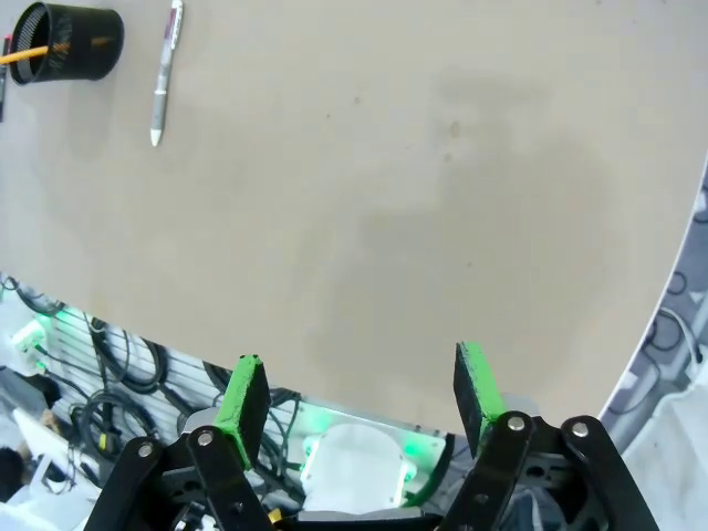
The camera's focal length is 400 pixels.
Please report how much more distance separates the camera from the point at <62, 110> than from the point at <404, 90>. Measure in centimeters. Answer: 6.5 centimetres
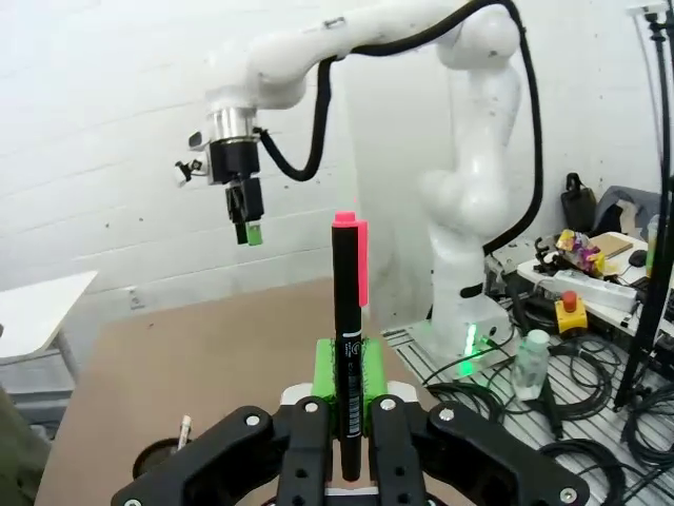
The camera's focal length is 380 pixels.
Please report how much more distance separates the camera from the point at <543, 51> than from the point at <104, 21>. Measure in centimeters. Answer: 54.1 centimetres
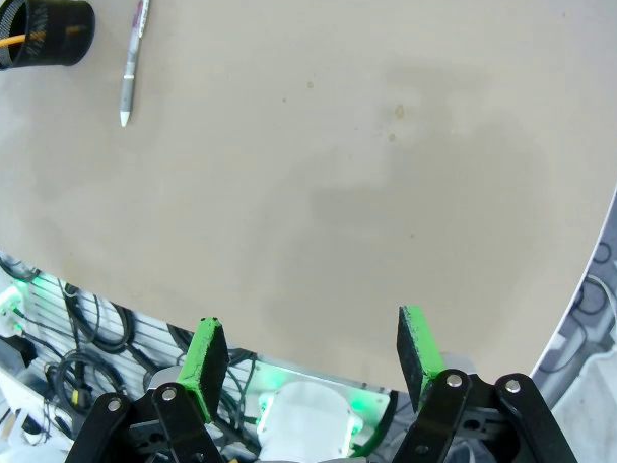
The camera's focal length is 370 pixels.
Please report how much more distance separates the camera from the point at <522, 290> than from the point at <205, 389>. Measure in centimeters. Answer: 21.2 centimetres
